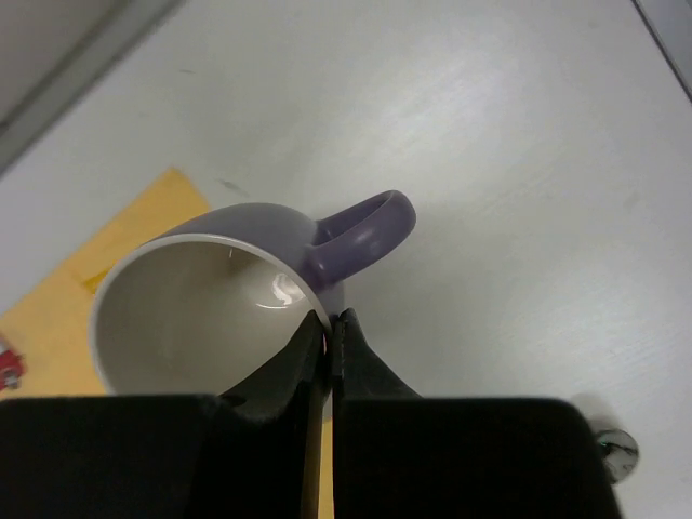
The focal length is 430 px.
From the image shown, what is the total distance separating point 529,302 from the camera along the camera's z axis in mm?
282

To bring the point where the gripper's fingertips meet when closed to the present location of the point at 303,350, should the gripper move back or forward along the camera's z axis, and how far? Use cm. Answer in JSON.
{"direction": "back", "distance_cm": 4.6}

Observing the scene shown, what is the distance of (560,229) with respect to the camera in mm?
270

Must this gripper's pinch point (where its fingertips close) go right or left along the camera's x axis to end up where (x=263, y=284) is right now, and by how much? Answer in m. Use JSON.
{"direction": "left", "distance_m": 0.036}

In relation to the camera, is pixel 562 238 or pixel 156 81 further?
pixel 156 81

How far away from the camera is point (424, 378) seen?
30.7 cm

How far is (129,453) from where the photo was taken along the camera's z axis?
0.031 meters

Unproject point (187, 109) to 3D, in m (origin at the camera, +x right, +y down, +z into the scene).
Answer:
(-0.117, -0.111, 0.309)

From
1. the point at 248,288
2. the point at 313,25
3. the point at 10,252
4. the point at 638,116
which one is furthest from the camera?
the point at 10,252

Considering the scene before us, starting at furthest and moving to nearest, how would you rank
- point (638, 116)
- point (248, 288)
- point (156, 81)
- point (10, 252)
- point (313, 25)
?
point (10, 252)
point (156, 81)
point (313, 25)
point (638, 116)
point (248, 288)

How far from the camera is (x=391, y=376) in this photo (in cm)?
8.8

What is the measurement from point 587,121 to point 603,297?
0.364 feet

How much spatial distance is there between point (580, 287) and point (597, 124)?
0.101m

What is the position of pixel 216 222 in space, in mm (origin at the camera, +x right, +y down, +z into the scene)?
(-44, -14, 142)

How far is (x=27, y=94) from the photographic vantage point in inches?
12.58

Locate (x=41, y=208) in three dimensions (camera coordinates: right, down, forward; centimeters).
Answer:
(-25.5, -4.5, 35.1)

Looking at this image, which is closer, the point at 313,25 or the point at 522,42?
the point at 522,42

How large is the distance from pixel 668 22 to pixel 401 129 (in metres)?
0.160

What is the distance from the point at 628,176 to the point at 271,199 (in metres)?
0.231

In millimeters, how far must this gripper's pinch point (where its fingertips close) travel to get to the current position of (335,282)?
15

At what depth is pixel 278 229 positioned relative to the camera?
14.8 cm

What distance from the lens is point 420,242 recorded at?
29.0 cm

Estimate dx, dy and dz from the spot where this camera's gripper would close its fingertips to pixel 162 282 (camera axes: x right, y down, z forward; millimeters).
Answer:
(-67, -11, 16)

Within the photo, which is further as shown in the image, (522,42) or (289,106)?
(289,106)

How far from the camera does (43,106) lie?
0.334m

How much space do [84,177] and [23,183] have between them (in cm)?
6.2

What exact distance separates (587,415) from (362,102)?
0.855 ft
